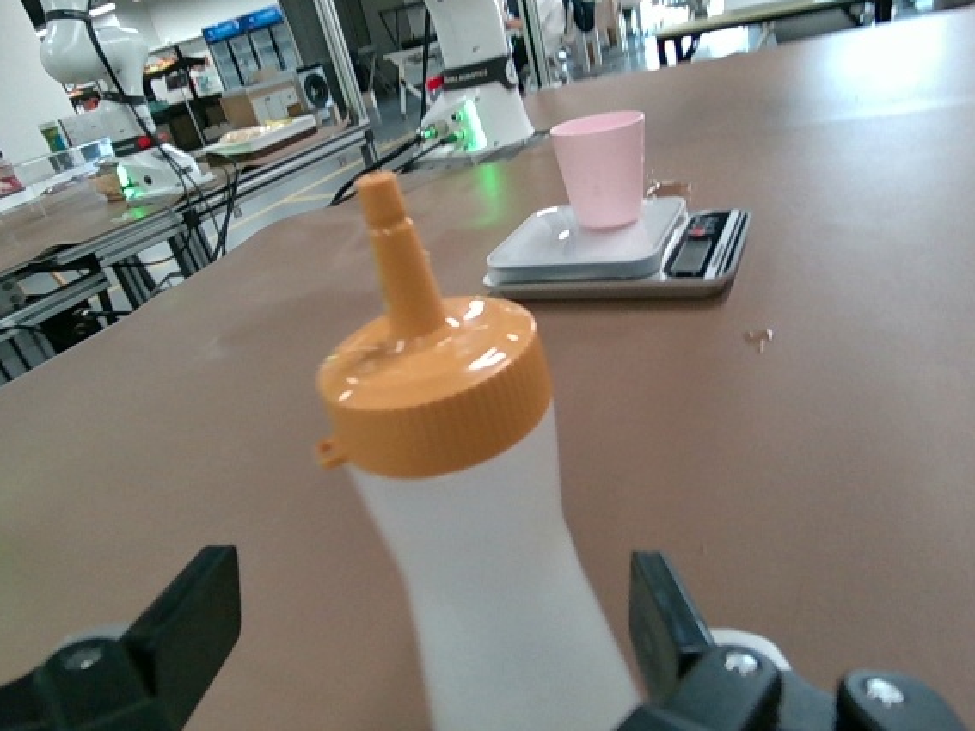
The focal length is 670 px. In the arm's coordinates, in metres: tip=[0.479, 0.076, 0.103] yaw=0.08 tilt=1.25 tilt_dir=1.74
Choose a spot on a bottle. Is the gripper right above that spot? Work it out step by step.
Bottle: pixel (480, 527)
Spot straight below the gripper: (439, 563)
Gap right in the image ≈ 0.011 m
Gap up in the image ≈ 0.004 m
Image right, in the arm's axes = (cos(yaw), sin(yaw)) = (cos(0.08), sin(0.08)) = (0.997, 0.080)
Image up, in the arm's axes = (-sin(yaw), cos(yaw)) = (-0.080, 0.997)
Move = gap right * image right + gap up * image up = 0.011 * (0.997, 0.080) + 0.004 * (-0.080, 0.997) = (0.011, 0.005) m
Goal = tip + move = (0.479, 0.076) + (0.011, 0.005) = (0.490, 0.081) m
Length of the move = sqrt(0.011^2 + 0.005^2) = 0.012 m
Lined up (within 0.02 m)? 0.012 < 0.02, so yes
